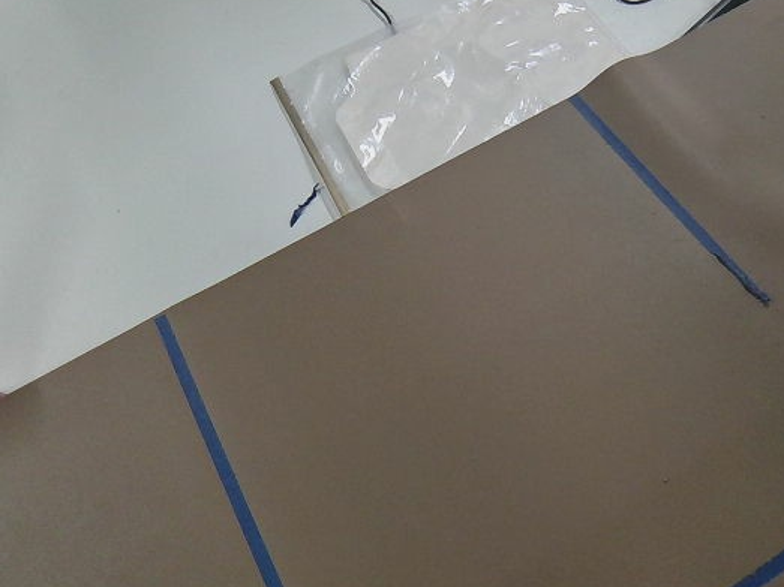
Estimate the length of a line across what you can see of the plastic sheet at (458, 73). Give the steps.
Real size ≈ 36.0 cm
Edges: (314, 143), (589, 11)
Apparent size = sqrt((589 - 314)^2 + (143 - 11)^2) = 305 px
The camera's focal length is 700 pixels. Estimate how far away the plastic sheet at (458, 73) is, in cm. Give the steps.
Depth = focal length * real size / apparent size = 700 * 36.0 / 305 = 82.6 cm
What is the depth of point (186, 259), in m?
0.710
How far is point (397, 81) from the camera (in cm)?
79.7
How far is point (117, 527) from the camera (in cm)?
49.0
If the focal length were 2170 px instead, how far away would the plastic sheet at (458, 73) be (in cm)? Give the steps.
Depth = focal length * real size / apparent size = 2170 * 36.0 / 305 = 256.1 cm
